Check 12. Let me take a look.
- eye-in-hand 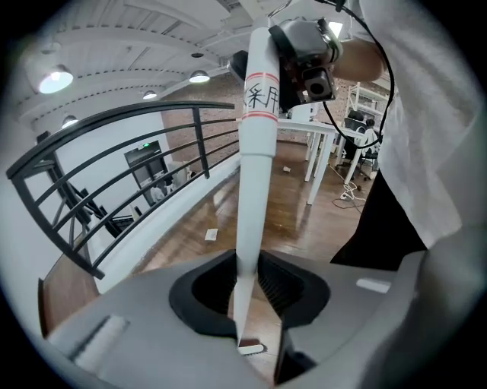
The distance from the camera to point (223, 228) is 0.92 metres.
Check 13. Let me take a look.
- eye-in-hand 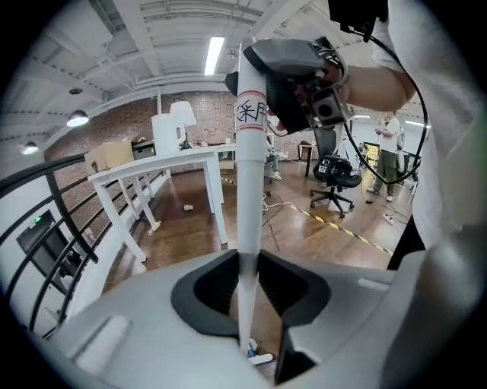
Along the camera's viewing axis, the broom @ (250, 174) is 0.09 metres out.
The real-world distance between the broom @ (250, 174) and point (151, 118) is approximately 3.99 metres.
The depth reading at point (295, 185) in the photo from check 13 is 2.13 metres.
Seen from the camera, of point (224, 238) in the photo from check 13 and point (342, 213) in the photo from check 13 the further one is point (342, 213) in the photo from check 13.
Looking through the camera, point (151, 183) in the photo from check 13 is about 2.14 metres away.
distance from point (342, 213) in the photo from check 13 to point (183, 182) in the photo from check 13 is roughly 2.95 metres
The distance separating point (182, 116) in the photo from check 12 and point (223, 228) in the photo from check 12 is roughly 5.68 metres.
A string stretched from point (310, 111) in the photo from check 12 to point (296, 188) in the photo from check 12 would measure 0.88 metres.
